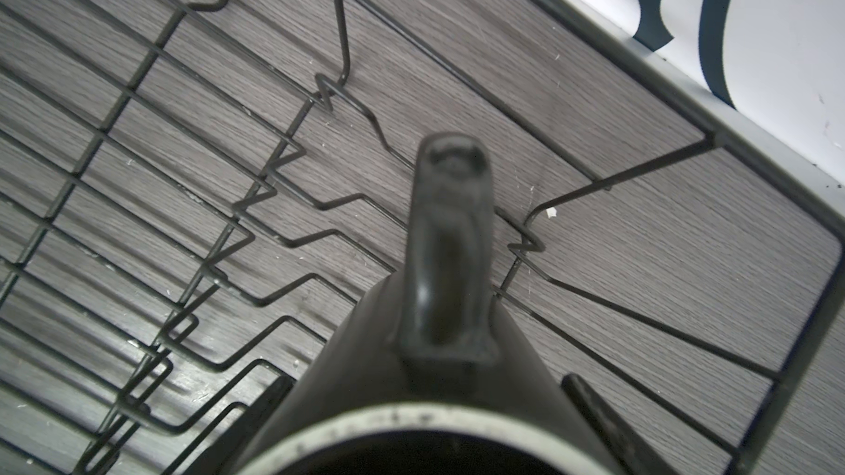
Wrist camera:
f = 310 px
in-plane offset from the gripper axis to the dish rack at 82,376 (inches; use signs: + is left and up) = (7.9, -2.8)
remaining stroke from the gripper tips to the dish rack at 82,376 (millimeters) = 56
